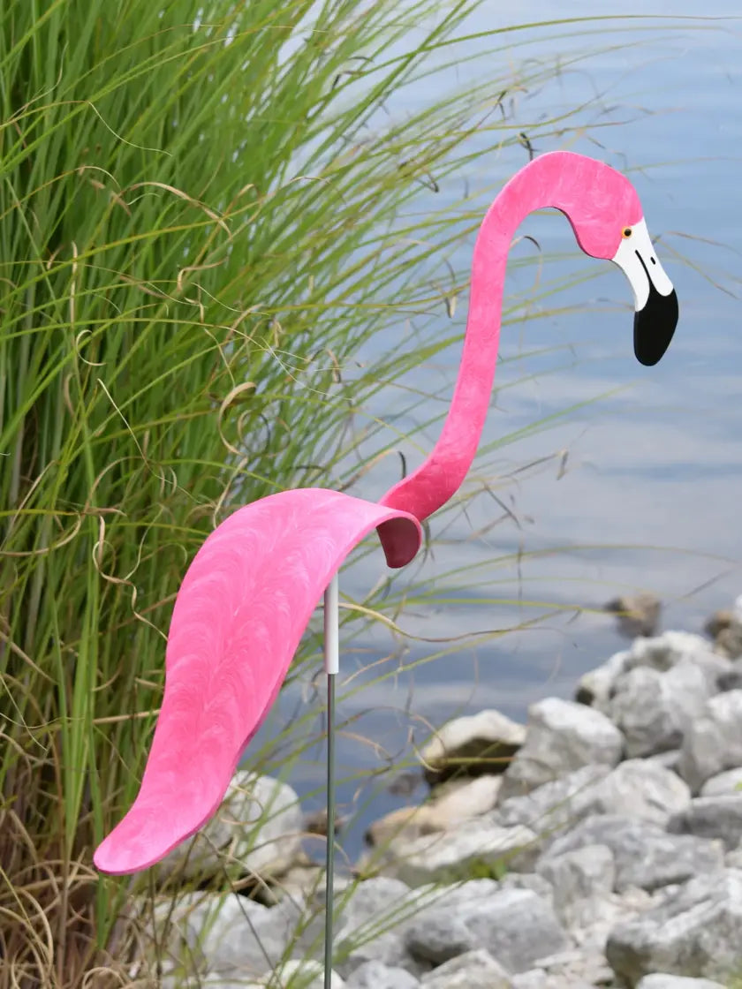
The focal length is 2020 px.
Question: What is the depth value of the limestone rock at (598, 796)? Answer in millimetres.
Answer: About 3057mm.

